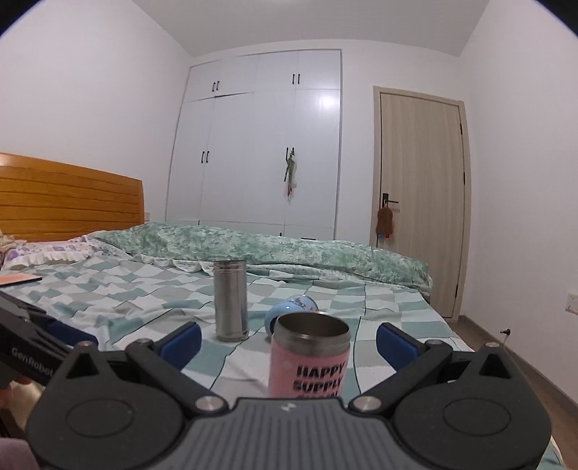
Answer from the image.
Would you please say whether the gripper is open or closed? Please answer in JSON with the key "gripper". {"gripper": "open"}
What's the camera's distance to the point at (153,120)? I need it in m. approximately 2.02 meters
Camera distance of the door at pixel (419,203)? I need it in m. approximately 1.98 meters
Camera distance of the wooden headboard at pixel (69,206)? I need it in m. approximately 1.25 meters
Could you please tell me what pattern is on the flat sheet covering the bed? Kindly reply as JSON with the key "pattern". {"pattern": "checked"}
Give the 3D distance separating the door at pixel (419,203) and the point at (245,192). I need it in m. approximately 1.48 meters
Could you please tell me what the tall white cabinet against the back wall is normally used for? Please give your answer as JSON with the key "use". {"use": "storing clothes and other belongings"}
